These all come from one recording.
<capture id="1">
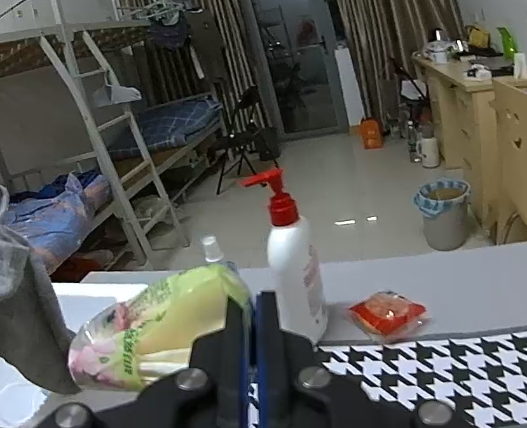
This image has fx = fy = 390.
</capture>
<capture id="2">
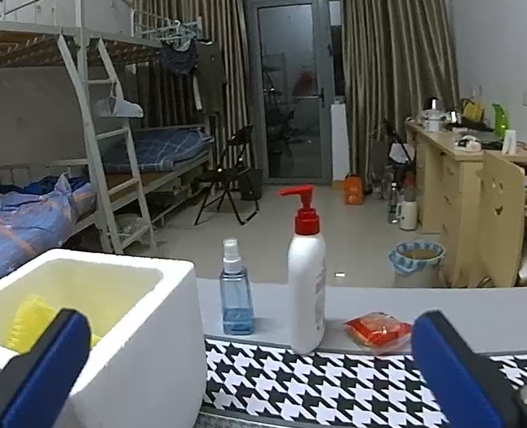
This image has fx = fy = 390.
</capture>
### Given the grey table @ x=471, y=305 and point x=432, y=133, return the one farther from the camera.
Point x=432, y=133

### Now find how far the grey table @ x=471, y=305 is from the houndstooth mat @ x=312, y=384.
0.28 m

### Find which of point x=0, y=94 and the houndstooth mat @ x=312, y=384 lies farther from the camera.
Point x=0, y=94

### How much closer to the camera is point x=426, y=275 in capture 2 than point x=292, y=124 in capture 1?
2.38 m

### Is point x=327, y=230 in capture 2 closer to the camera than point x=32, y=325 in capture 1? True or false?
False

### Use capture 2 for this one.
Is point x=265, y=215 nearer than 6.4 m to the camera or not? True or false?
True

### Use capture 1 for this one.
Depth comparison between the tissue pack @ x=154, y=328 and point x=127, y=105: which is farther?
Point x=127, y=105

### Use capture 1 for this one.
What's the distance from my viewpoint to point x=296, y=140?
4.12 m

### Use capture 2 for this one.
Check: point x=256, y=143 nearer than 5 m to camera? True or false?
True

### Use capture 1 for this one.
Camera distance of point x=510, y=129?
1.00 m

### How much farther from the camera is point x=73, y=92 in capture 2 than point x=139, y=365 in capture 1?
3.00 m

